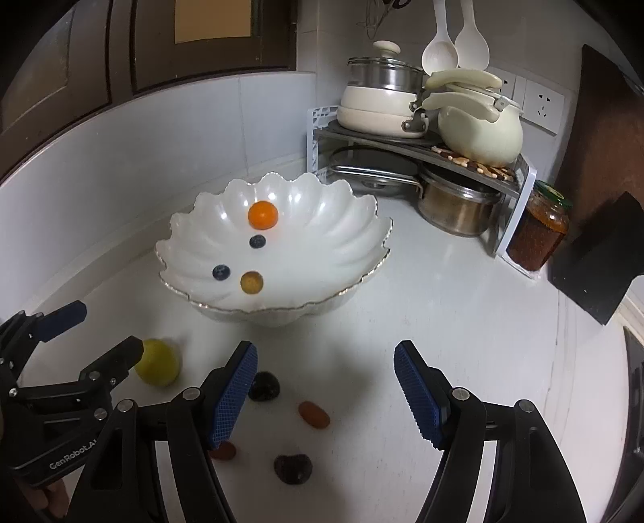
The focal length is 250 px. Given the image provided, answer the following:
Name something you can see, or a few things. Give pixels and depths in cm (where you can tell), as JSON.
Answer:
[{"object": "cream kettle", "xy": [478, 133], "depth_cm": 26.8}, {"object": "jar", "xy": [539, 231]}, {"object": "white scalloped bowl", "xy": [342, 241], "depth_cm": 33.6}, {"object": "metal rack", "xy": [423, 148], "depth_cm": 34.8}, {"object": "dark block", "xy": [595, 257]}, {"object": "yellow-green fruit", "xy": [159, 363], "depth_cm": 17.7}]

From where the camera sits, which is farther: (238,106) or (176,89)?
(238,106)

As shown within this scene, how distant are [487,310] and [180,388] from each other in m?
0.367

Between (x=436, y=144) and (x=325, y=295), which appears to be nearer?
(x=325, y=295)

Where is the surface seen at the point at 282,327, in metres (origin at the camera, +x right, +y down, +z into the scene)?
(-0.045, 0.054, 0.253)

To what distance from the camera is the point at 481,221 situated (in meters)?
0.359

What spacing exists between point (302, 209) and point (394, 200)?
0.657ft

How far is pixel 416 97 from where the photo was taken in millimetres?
317

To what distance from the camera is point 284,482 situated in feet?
0.467

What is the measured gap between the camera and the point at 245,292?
10.59 inches

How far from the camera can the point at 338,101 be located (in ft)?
1.574

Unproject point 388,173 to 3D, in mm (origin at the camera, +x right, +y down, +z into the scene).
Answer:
(111, -183, 405)

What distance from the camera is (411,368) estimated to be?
8.8 cm

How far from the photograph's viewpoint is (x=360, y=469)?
152 mm

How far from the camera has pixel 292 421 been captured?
183 mm

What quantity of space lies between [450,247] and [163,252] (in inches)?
16.07

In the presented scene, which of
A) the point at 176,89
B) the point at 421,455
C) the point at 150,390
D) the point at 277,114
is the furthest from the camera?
the point at 277,114

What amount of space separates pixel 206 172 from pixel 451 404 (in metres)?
0.452
